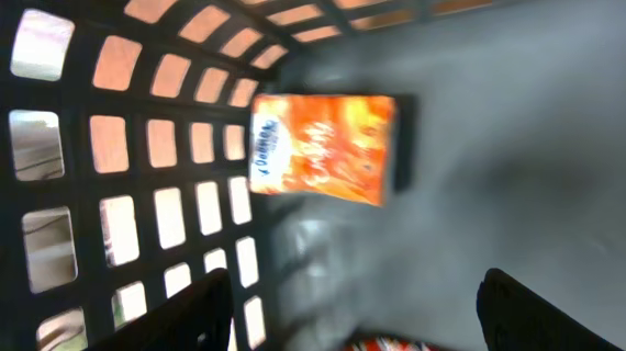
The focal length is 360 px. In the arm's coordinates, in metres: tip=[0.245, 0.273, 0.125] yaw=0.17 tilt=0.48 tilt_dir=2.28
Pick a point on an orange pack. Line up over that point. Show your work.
Orange pack: at (321, 135)
Going straight down, the gripper lands at: (402, 214)
Gap right in the picture ≈ -0.036 m
Gap up in the picture ≈ 0.043 m
Picture right, in the arm's axes = (cos(yaw), sin(yaw)) = (cos(0.17), sin(0.17)) = (0.986, 0.169)
Picture up, in the arm's axes = (-sin(yaw), cos(yaw)) = (-0.169, 0.986)
Move = gap right × picture right + gap up × picture up = -0.036 × (0.986, 0.169) + 0.043 × (-0.169, 0.986) = (-0.043, 0.036) m
New position = tip + move = (0.245, 0.273) + (-0.043, 0.036) = (0.202, 0.309) m
Distance to move = √((-0.043)² + 0.036²) = 0.056 m
Lined up before the move (within 0.02 m)? 0.056 ≥ 0.02, so no
